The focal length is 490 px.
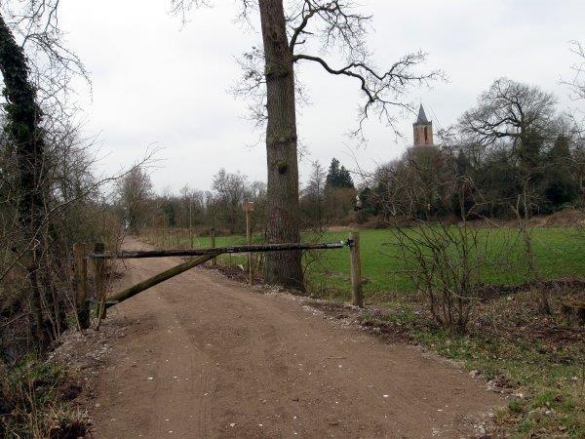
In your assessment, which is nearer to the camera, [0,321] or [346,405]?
[346,405]

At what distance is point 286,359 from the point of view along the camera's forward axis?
596 cm

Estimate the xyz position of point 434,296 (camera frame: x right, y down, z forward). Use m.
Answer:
(2.10, 1.14, 7.33)

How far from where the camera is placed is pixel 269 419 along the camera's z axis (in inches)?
175

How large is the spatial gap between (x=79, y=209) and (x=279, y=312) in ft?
16.6

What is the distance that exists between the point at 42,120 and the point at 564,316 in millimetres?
11691

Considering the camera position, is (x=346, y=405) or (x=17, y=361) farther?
(x=17, y=361)

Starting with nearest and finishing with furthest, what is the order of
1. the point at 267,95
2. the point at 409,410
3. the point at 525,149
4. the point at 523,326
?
the point at 409,410 → the point at 523,326 → the point at 267,95 → the point at 525,149

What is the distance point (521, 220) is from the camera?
32.8ft

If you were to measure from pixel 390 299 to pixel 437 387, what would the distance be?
10.4 meters

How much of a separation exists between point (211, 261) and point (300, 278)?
815 cm

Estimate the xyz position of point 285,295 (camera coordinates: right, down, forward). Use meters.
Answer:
(-0.15, 1.55, 10.12)

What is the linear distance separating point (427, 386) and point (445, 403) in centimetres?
42

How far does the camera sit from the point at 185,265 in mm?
7613

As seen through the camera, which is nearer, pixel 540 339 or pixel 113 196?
pixel 540 339

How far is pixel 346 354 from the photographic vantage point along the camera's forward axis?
6031mm

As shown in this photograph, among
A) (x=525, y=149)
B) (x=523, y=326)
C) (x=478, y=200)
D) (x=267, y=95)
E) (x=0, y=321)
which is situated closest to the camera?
(x=0, y=321)

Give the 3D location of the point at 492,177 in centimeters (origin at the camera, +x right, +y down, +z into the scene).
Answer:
(874, -185, 2155)

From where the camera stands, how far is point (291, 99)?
1164 cm

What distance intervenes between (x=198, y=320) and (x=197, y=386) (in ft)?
9.00

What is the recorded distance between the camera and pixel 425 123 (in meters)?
8.10

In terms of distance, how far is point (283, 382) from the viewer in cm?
526

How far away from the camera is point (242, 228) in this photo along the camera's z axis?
25.4 m
